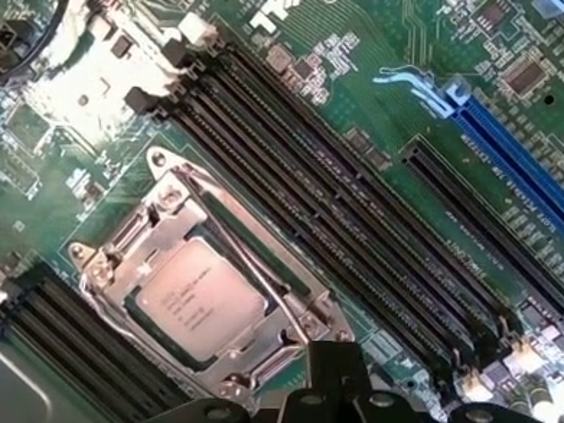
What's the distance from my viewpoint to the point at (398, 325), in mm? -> Close to 201 mm.
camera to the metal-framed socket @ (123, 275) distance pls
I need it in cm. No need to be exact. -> Maybe 22 cm.
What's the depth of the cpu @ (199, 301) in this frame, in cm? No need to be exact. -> I'd say 21 cm.
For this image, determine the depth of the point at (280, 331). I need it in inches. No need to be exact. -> That's 8 in.
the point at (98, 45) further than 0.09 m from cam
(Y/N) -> Y
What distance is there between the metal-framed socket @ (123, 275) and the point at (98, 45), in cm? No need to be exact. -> I get 9 cm.
